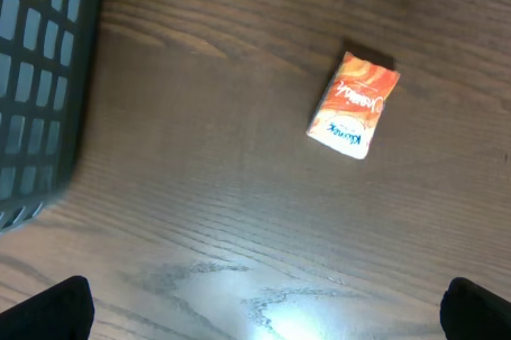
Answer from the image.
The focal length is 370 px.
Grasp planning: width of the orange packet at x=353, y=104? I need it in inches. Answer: 1.8 inches
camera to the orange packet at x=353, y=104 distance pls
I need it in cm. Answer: 28.5 centimeters
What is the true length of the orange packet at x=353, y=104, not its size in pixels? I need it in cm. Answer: 7.4 centimeters
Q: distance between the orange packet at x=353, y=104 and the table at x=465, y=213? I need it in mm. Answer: 139 millimeters
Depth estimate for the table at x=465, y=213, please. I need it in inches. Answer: 12.3 inches
